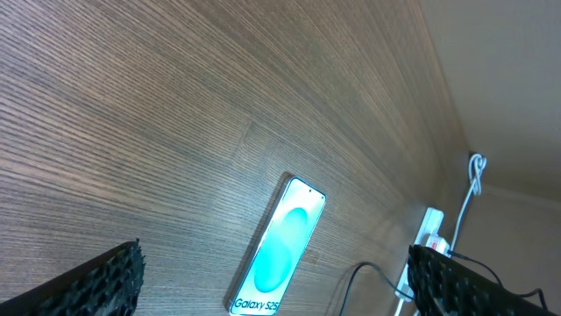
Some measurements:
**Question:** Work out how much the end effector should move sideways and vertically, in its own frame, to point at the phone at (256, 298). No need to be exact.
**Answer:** The gripper should go 1 in to the left and 7 in down.

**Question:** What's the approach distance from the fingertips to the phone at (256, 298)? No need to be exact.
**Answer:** I'd say 5 in.

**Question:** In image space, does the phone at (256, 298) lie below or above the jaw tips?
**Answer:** The phone at (256, 298) appears below the jaw tips in the image.

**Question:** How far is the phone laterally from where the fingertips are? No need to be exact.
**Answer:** Close to 1 in to the left.

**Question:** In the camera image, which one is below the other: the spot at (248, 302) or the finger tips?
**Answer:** The spot at (248, 302) appears below the finger tips in the camera image.

